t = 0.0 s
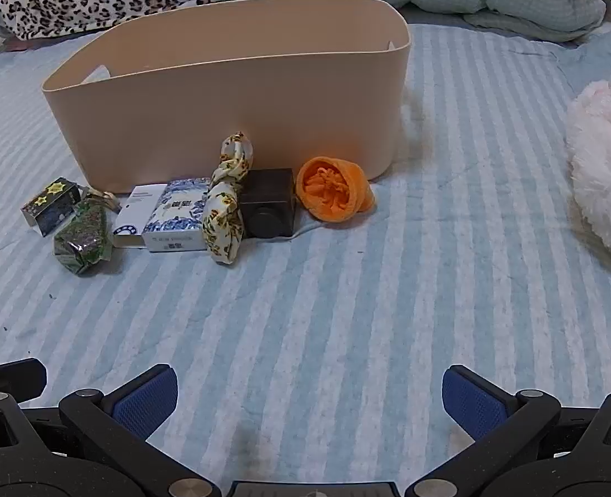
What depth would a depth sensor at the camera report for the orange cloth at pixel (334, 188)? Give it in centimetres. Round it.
It's 29 centimeters away.

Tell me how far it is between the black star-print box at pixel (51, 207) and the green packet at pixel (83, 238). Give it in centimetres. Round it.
I get 8 centimeters.

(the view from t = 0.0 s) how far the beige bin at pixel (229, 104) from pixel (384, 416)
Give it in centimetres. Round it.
Straight line: 22 centimeters.

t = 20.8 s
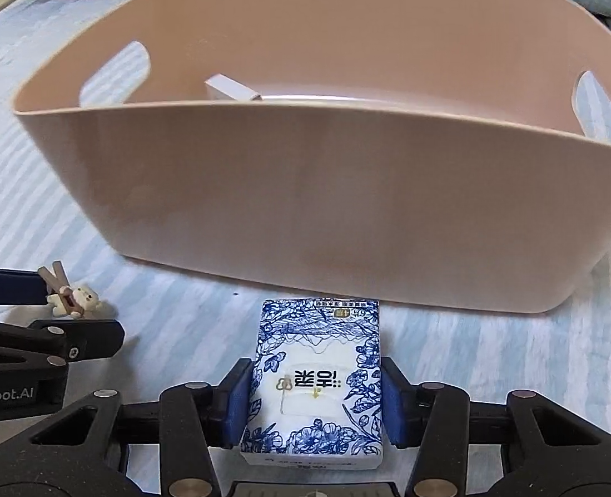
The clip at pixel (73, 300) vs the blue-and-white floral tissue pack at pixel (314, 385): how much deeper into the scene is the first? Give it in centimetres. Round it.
About 7 centimeters further away.

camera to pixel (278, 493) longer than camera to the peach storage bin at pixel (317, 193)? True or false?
False

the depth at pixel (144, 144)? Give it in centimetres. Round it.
13 centimeters or so.

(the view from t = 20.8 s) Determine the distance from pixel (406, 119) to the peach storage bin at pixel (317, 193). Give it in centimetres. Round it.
It comes to 4 centimeters.

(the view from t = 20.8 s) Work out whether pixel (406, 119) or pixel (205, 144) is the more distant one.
Pixel (205, 144) is deeper.

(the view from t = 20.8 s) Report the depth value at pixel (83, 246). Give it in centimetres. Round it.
The camera is 24 centimeters from pixel (83, 246).

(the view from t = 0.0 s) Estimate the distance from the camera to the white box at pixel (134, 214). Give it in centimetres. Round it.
The white box at pixel (134, 214) sits about 29 centimeters away.

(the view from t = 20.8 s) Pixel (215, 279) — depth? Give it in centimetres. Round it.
Around 21 centimeters.

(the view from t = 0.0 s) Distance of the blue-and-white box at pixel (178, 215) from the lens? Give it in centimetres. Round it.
That's 28 centimeters.

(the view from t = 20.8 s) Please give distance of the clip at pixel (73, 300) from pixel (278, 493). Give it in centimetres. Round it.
That's roughly 17 centimeters.

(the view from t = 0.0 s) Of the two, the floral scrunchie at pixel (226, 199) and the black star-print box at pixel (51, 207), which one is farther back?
Looks like the black star-print box.

